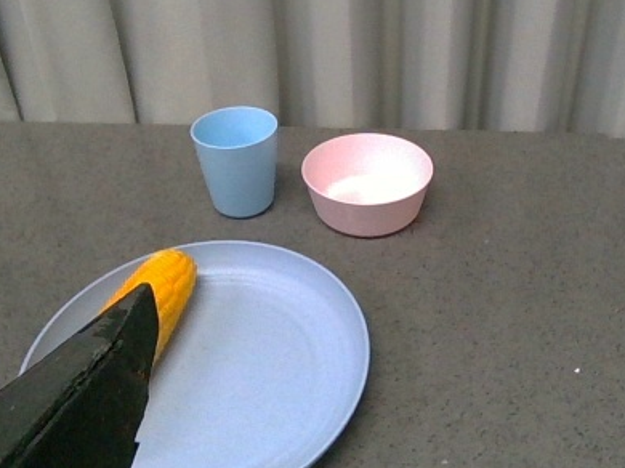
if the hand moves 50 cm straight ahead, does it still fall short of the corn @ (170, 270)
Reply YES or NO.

NO

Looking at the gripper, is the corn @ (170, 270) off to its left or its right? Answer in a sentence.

Measured against the claw, the corn @ (170, 270) lies left.

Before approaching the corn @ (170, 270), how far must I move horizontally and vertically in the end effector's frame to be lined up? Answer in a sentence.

The in-plane displacement from the gripper axis to the corn @ (170, 270) amounts to 14.4 cm to the left and 23.6 cm down.

